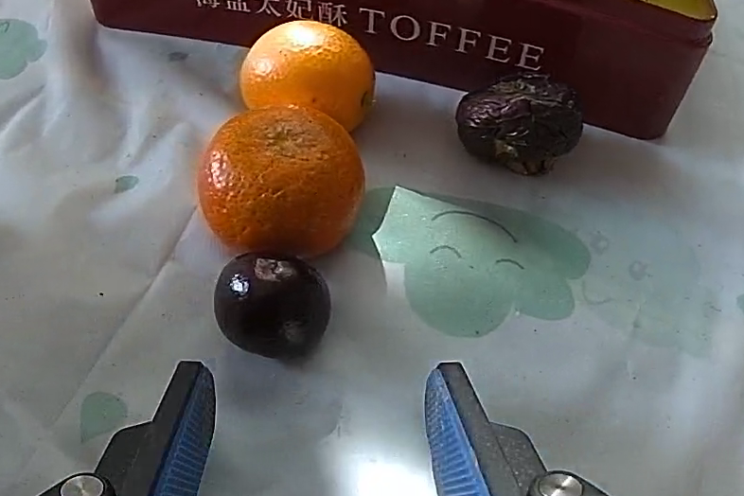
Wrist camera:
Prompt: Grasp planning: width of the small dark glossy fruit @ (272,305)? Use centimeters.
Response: 2.6 cm

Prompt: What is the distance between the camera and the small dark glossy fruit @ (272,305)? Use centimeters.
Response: 12.7 cm

